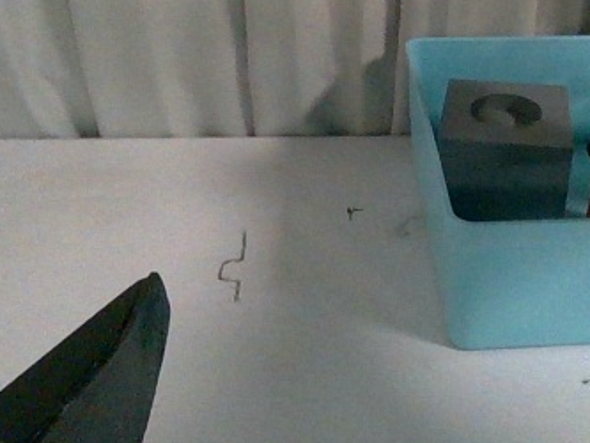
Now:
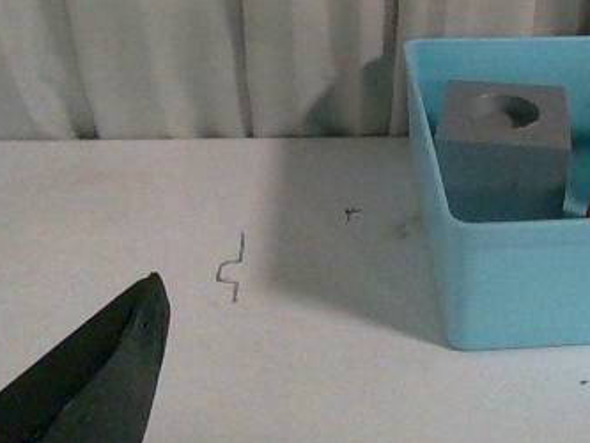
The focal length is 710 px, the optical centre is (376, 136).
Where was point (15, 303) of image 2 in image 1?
[15, 301]
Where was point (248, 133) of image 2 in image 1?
[250, 132]
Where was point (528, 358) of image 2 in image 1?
[530, 358]
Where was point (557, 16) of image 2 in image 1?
[559, 15]
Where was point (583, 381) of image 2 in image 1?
[585, 381]
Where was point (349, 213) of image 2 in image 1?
[351, 212]
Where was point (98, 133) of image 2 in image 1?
[99, 132]
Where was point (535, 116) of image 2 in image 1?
[537, 115]
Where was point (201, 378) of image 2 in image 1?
[202, 376]
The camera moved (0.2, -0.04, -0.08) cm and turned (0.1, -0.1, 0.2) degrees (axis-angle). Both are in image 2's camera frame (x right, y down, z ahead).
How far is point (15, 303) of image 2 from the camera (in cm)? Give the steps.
In image 1: (15, 301)
Lens distortion: small
With the camera's turn undone = (15, 301) rotated by (-0.1, 0.1, -0.2) degrees = (17, 303)
Parallax in x = 17 - 15 = 2 px, too small to triangulate
Depth: about 46.1 cm
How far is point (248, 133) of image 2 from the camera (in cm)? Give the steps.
In image 1: (250, 132)
Lens distortion: small
With the camera's turn undone = (250, 132) rotated by (-0.1, 0.1, -0.2) degrees = (251, 134)
Parallax in x = 251 - 248 = 3 px, too small to triangulate
Depth: about 63.4 cm
